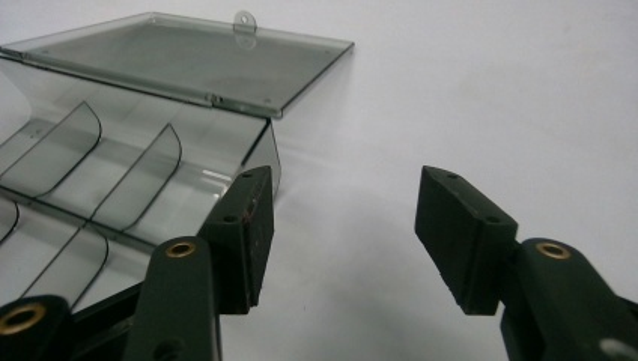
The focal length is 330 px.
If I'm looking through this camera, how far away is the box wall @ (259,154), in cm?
13.6
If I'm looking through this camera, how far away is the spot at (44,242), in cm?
16.0
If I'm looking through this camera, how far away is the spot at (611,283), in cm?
13.5
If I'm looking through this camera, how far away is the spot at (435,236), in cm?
9.0
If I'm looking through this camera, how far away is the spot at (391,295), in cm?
13.8
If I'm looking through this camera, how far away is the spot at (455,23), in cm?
24.9
